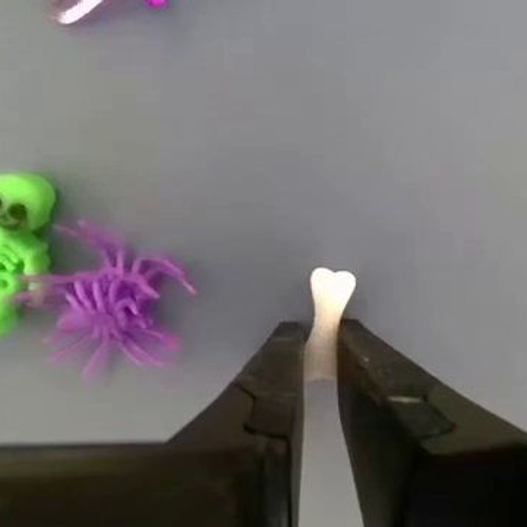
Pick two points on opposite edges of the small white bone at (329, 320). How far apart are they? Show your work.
Real size ≈ 2.5 cm
Edges: (325, 378), (333, 271)
Size in the image = √((333 − 325)² + (378 − 271)²) = 107 px
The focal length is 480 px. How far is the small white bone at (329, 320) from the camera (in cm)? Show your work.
Depth = focal length × real size / size in the image = 480 × 2.5 / 107 = 11.2 cm
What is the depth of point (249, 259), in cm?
10.5
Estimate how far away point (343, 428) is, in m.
0.104
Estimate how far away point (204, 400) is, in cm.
11.2
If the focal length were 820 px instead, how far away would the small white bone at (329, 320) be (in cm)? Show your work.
Depth = focal length × real size / size in the image = 820 × 2.5 / 107 = 19.2 cm
